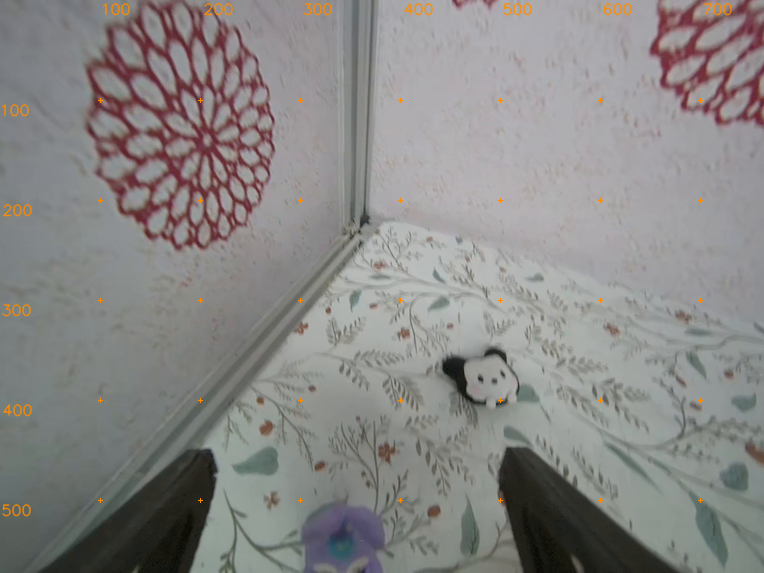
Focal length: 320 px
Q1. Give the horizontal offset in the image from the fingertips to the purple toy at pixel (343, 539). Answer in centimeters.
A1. Something like 1.1cm to the left.

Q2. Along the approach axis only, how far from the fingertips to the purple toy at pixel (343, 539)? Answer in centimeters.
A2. Around 2.8cm to go.

